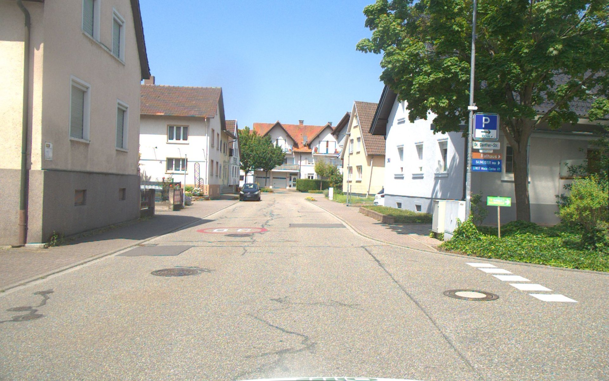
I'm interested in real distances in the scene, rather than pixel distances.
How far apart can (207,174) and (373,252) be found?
101ft

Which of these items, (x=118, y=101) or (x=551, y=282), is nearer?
(x=551, y=282)

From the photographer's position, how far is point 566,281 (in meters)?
8.62

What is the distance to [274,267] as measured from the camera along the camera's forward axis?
31.4 ft

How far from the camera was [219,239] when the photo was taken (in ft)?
47.4

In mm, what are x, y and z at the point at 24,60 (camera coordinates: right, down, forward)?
(-6221, -2628, 11177)

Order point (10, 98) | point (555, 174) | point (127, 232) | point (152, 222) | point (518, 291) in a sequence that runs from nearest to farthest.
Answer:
point (518, 291) < point (10, 98) < point (127, 232) < point (152, 222) < point (555, 174)

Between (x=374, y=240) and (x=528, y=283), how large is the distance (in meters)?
6.19

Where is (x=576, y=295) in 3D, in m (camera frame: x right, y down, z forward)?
(3.92, 1.51, 7.53)

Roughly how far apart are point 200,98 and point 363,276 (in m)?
36.8

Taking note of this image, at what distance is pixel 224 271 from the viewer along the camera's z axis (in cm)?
899

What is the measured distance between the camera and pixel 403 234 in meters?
15.8

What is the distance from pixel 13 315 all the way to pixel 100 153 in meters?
9.68

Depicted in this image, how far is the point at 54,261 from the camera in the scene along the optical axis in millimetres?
9813

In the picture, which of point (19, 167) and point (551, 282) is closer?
point (551, 282)

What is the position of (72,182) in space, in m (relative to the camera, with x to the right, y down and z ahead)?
(-5.94, -0.13, 12.83)

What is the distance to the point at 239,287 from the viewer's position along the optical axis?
778cm

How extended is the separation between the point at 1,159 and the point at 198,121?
98.5 ft

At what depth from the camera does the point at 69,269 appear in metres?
9.43

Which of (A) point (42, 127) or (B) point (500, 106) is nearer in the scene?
(A) point (42, 127)

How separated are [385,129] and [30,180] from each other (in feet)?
67.5

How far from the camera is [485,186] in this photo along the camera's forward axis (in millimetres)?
20283

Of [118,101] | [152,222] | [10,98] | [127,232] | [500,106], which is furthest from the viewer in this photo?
[152,222]
